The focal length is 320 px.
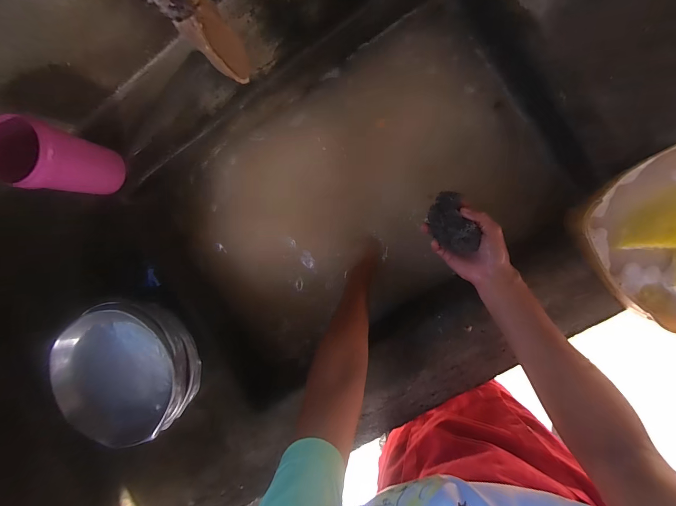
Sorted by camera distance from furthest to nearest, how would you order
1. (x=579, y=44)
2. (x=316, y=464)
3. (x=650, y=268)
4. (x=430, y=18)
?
1. (x=430, y=18)
2. (x=579, y=44)
3. (x=650, y=268)
4. (x=316, y=464)

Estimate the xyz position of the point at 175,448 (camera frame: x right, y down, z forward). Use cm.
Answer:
(-28.8, 34.6, 57.1)

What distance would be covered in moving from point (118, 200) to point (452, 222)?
54.5 centimetres

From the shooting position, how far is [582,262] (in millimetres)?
446

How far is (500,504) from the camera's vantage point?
254 millimetres

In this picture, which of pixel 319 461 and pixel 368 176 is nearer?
pixel 319 461

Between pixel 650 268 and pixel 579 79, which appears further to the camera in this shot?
pixel 579 79

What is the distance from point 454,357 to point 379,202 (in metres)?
0.317

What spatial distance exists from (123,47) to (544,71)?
600mm

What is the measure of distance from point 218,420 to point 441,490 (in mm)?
415

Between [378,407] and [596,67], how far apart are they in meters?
0.575

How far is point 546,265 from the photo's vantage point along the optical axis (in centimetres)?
48.4

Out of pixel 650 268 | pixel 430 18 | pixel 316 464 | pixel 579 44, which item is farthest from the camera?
pixel 430 18

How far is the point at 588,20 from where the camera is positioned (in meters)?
0.425

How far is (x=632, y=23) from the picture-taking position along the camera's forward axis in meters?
0.419

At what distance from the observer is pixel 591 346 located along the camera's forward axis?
5.002 feet

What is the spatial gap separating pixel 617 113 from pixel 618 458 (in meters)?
0.419

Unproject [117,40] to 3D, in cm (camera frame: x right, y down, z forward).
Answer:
(-31.1, -30.1, 45.5)

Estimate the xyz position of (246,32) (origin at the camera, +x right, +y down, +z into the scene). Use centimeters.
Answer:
(-13.8, -33.4, 48.7)

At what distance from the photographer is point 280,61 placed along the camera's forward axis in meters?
0.488

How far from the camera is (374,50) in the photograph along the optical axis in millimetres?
549

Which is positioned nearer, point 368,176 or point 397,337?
point 397,337

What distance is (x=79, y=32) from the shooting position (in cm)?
41.9
